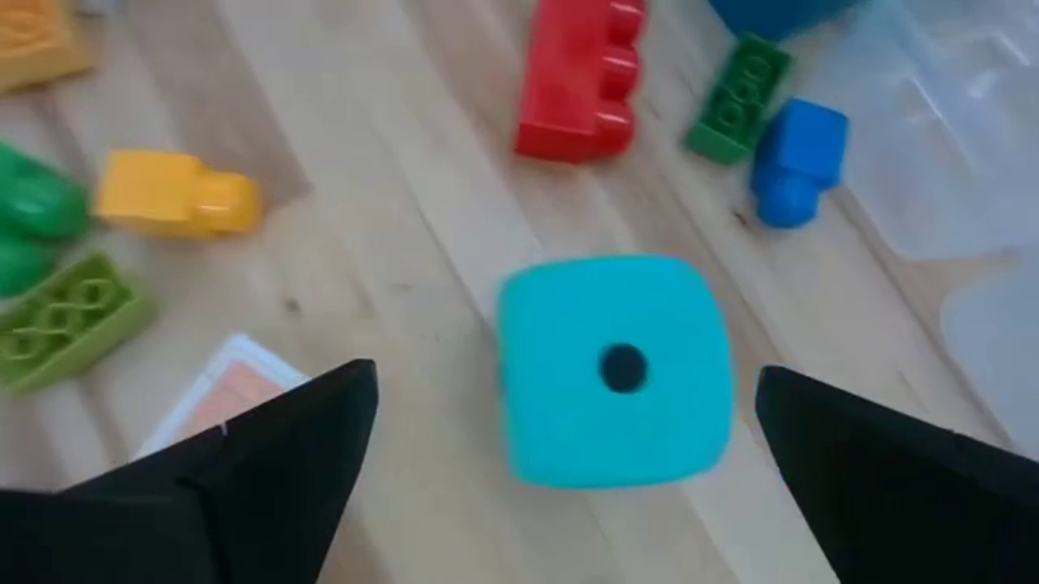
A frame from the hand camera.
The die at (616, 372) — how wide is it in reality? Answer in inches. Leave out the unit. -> 3.1
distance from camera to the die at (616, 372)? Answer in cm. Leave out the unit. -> 17.8
